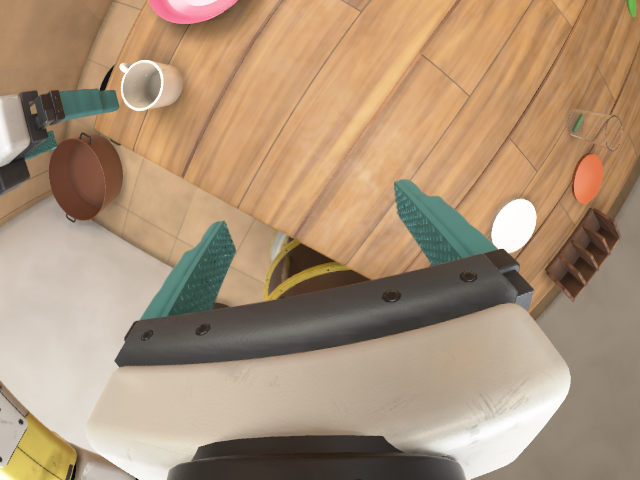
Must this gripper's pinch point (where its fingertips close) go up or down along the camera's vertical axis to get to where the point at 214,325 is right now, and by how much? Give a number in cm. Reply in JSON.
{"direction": "down", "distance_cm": 3.8}

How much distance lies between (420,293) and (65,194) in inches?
72.94

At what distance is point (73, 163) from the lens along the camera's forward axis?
119.5 cm

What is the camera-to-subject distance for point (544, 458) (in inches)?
46.28

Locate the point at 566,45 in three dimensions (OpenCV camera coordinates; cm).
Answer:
(57.3, -45.2, 39.1)

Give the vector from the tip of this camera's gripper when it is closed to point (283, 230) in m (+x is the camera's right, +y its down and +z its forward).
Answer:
(-0.069, -0.005, 0.405)

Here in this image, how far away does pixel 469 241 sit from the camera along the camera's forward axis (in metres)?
0.097

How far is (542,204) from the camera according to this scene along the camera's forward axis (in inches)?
22.75

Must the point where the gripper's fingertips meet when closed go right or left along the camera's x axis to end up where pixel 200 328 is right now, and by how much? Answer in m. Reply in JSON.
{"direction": "left", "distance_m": 0.027}

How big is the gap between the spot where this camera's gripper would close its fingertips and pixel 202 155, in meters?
0.418

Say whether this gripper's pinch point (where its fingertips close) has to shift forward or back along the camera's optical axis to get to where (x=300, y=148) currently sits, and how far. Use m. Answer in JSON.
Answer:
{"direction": "forward", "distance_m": 0.329}

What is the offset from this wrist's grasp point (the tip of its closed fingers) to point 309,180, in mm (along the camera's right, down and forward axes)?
(-14, -98, 358)

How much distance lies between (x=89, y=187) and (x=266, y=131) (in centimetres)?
144.0

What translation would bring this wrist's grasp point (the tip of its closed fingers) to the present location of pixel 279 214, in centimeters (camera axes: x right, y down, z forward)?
(-7.5, -3.6, 38.7)

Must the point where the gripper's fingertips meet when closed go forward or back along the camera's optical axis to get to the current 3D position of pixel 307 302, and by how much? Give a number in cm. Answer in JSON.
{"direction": "back", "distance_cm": 11.1}

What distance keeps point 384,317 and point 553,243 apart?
0.858 meters

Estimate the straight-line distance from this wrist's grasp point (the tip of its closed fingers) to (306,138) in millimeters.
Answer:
363

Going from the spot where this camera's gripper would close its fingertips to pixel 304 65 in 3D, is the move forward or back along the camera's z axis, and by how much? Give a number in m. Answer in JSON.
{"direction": "forward", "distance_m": 0.259}

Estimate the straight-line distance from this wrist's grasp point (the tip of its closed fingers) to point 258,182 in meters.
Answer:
0.385

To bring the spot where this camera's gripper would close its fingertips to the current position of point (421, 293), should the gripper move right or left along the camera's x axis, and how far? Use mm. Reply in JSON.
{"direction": "right", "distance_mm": 30}
